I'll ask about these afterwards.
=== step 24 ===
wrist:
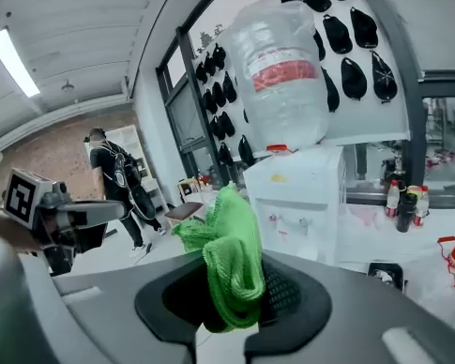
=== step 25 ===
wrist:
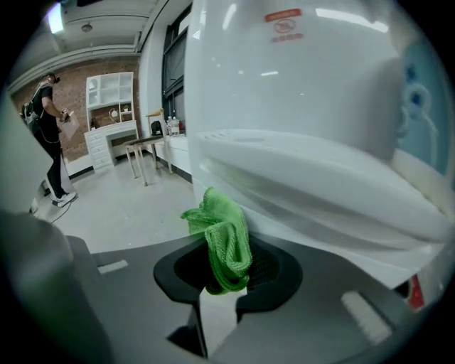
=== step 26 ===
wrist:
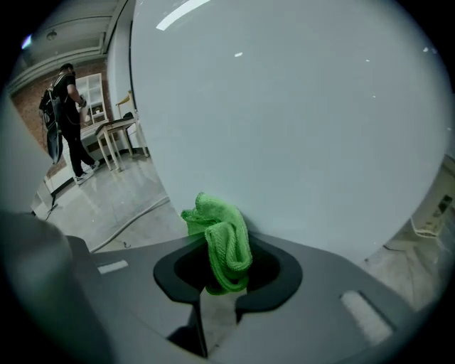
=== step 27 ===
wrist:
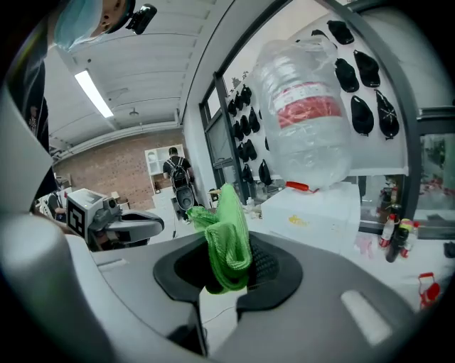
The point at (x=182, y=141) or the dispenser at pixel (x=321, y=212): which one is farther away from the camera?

The point at (x=182, y=141).

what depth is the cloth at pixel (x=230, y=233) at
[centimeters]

9 centimetres.

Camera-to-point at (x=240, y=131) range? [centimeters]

133 centimetres.

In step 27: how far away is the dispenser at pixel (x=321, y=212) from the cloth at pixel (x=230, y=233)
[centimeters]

25 centimetres.

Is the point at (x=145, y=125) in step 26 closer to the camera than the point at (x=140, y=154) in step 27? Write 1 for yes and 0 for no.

1

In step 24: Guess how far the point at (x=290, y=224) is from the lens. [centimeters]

45 centimetres.

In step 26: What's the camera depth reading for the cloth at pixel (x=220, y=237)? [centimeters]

8 centimetres.

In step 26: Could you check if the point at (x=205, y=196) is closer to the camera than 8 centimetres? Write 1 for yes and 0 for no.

0

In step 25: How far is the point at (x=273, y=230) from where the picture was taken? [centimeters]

8 centimetres.

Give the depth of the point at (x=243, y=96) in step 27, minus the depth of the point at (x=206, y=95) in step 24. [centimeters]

-29 centimetres.

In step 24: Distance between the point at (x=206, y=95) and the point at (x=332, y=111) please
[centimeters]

121 centimetres.

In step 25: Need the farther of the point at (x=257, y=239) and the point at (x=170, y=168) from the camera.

The point at (x=170, y=168).

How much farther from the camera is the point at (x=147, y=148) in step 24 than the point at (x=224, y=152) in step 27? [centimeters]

99 centimetres.

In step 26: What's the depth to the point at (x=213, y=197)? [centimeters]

11 centimetres.

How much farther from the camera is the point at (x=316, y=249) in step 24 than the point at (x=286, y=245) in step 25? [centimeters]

32 centimetres.

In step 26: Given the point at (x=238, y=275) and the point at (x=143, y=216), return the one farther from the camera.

The point at (x=143, y=216).

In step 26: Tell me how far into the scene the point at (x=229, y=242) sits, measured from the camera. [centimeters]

9 centimetres.

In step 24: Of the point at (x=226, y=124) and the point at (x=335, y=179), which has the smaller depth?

The point at (x=335, y=179).

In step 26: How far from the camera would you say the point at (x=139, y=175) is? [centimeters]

55 centimetres.

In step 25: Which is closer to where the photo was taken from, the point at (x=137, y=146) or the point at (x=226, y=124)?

The point at (x=226, y=124).

